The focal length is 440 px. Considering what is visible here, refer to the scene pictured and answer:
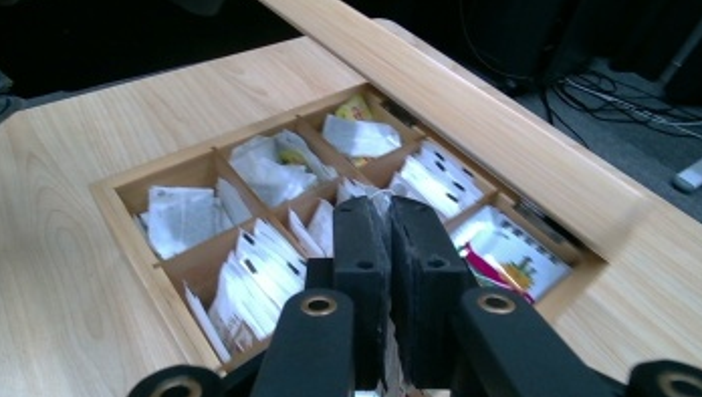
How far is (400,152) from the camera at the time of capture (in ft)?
1.058

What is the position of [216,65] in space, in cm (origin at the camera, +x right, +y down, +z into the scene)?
(-15.3, -15.2, 49.7)

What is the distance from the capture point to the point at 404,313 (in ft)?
0.267

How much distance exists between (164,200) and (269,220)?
0.072 meters

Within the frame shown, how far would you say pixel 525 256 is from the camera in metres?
0.269

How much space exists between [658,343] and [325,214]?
26.1 centimetres

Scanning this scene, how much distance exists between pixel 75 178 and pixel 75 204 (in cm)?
3.1

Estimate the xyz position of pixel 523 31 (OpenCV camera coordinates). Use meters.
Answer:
(0.601, -0.585, 1.540)

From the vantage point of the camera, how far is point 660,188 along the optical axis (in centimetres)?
149.5

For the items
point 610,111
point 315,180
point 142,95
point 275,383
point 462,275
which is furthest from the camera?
point 610,111

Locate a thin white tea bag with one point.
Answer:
(386, 367)

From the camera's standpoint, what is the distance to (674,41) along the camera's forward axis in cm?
186.6

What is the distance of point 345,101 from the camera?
35.5 centimetres

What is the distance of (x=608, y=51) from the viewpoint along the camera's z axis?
1.979 metres

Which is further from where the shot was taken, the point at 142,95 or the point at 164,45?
the point at 164,45

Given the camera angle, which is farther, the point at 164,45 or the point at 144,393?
the point at 164,45

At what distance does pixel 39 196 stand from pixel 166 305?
210mm

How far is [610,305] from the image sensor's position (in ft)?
1.107
